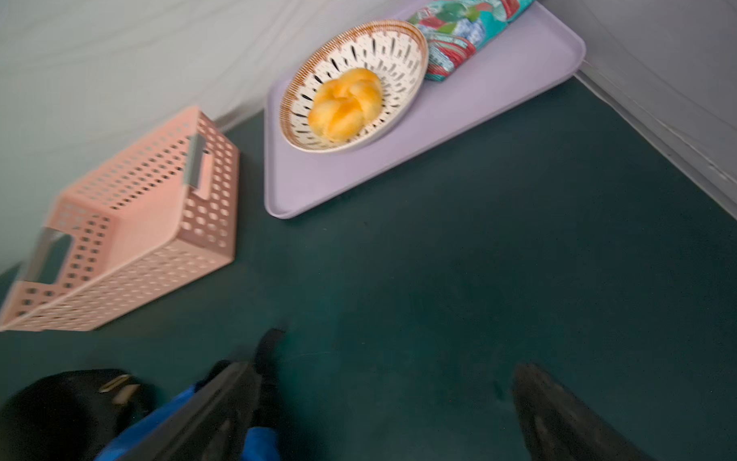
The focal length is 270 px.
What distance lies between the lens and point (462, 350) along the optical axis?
214mm

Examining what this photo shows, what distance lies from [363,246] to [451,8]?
309 millimetres

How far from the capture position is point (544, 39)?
29.3 centimetres

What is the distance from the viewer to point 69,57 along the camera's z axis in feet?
1.341

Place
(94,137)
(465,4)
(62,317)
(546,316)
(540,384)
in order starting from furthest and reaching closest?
(94,137) > (62,317) > (465,4) > (546,316) > (540,384)

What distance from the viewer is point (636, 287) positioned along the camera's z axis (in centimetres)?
18.4

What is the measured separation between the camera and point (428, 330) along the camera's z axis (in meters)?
0.230

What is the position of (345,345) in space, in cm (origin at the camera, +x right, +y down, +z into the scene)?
(-2.0, 9.9, 25.6)

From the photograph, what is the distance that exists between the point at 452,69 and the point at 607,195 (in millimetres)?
205

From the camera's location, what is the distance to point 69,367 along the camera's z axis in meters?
0.416

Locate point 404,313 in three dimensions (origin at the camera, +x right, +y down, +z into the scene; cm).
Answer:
(3.3, 6.9, 24.5)

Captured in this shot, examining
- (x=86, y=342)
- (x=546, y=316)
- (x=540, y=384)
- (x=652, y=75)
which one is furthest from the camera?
(x=86, y=342)

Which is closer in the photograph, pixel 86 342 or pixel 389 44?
pixel 389 44

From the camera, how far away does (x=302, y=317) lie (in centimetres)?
28.7

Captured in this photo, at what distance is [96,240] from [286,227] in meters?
0.350

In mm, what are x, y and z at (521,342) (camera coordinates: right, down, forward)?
(114, 78, 200)

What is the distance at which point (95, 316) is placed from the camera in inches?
15.50

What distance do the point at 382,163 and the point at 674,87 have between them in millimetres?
262

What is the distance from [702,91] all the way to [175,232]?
48.3 centimetres

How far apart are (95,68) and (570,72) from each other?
64.1 centimetres

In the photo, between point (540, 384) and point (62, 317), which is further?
point (62, 317)

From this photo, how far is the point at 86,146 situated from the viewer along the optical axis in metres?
0.513
